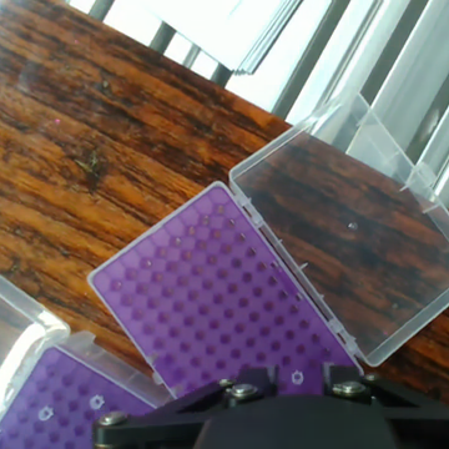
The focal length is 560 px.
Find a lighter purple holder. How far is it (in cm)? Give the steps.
Pixel: (200, 292)
Edges: (155, 369), (288, 271)
Size in the image = √((288 - 155)² + (369 - 271)²) = 165 px
Actual size ≈ 8.1 cm
Depth = focal length · actual size / size in the image = 560 · 8.1 / 165 = 27.5 cm
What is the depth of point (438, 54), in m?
0.330
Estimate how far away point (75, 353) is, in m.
0.279
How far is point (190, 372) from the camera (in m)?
0.277
